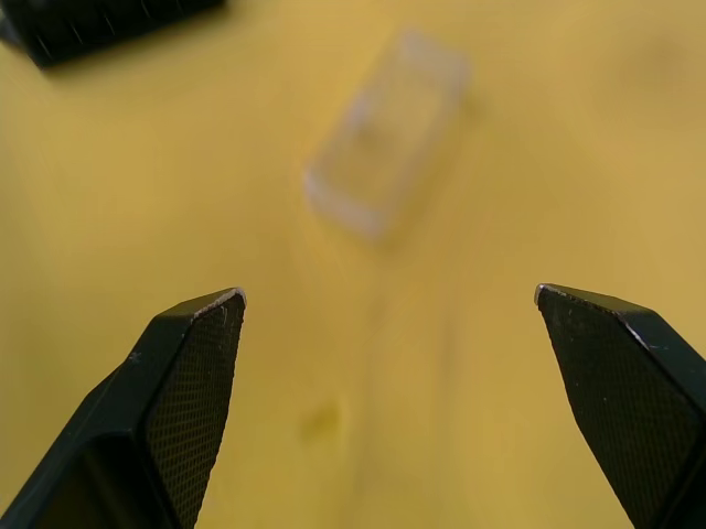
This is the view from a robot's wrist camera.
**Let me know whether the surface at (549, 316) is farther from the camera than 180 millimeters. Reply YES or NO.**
NO.

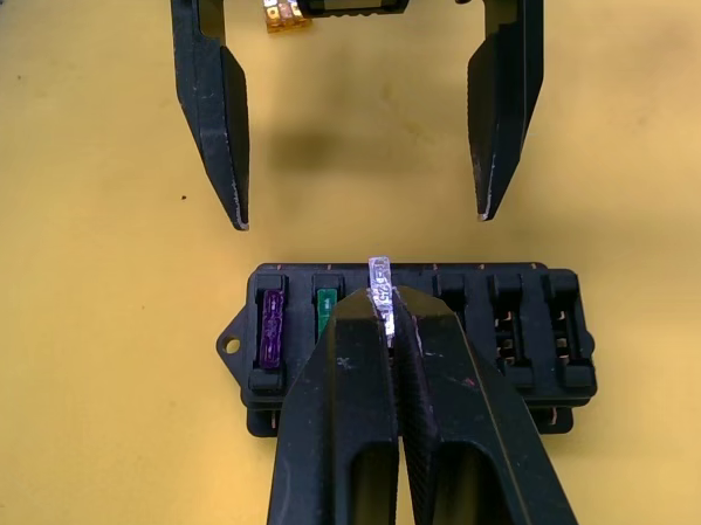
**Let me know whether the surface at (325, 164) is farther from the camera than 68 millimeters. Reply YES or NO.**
YES.

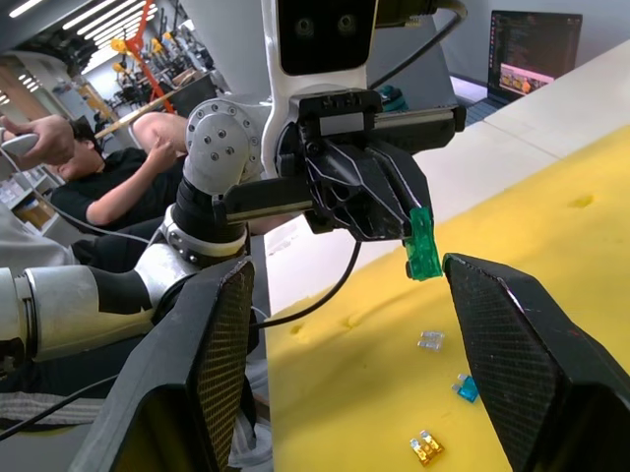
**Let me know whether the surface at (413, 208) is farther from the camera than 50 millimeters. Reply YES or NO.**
YES.

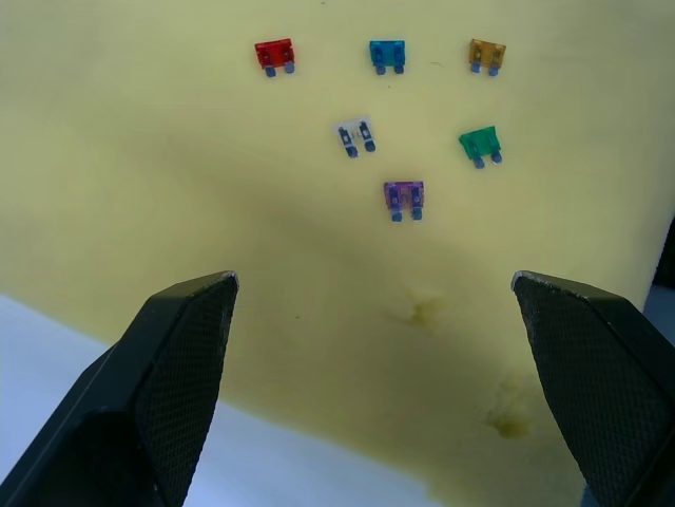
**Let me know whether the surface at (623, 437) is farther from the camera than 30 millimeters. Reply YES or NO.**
YES.

